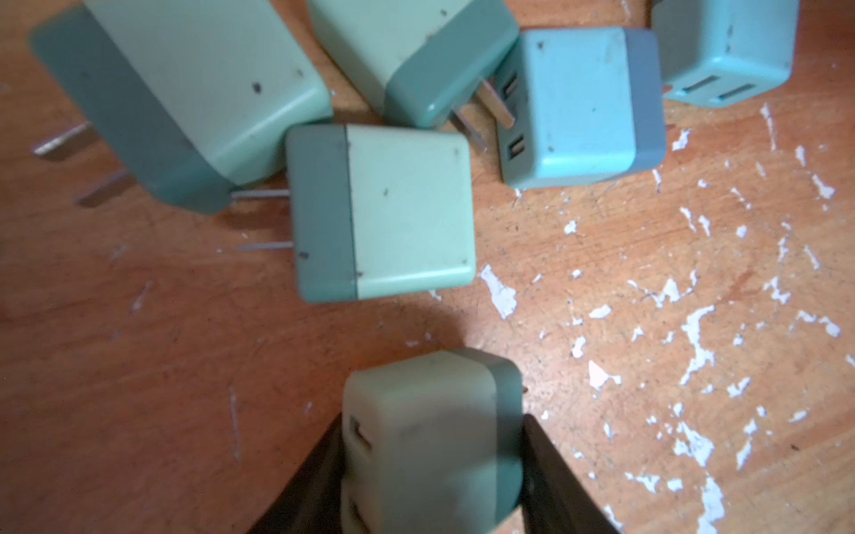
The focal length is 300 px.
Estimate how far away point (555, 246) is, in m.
0.114
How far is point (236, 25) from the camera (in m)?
0.067
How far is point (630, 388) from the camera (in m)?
0.122
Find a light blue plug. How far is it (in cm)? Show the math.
Position in the image: (577, 80)
Edge pixels: (511, 110), (662, 100)
Span in the image = √((662 − 511)² + (110 − 100)²) = 151 px
Physical span ≈ 4.7 cm
Depth = focal length × physical span / span in the image = 300 × 4.7 / 151 = 9.3 cm
